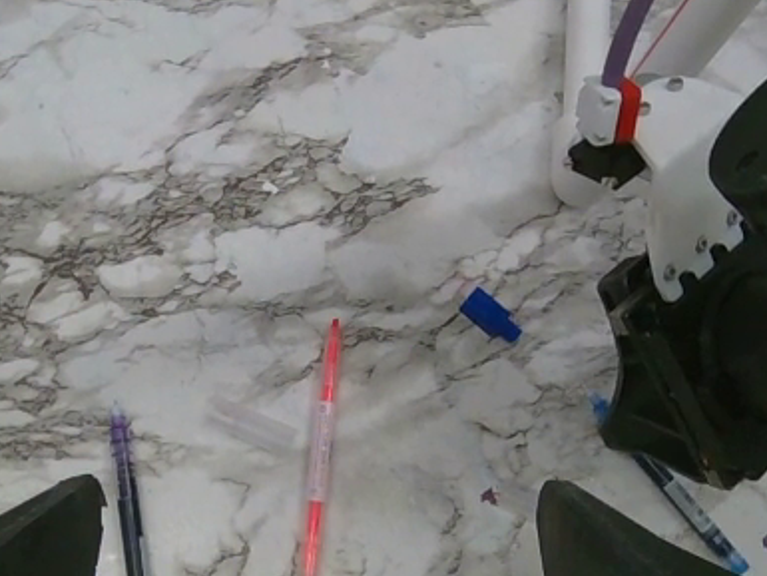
Input: With x increasing rightward in the image, would sorting the list [the blue cap located at (479, 307), the blue pen located at (728, 547)] by descending x leave it unchanged?
Output: No
Input: If a right-to-left scan line sweeps across the photo, does it pass the gripper before or after the blue pen located at (728, 547)?
Output: After
Input: To crop the blue cap located at (479, 307) out of the photo while keeping the blue pen located at (728, 547), which edge should you trim from: bottom or top?
Output: Top
Input: In the image, which direction should the pink-red pen located at (323, 417) be nudged to increase its distance from the blue cap located at (479, 307), left or right?
Output: Left
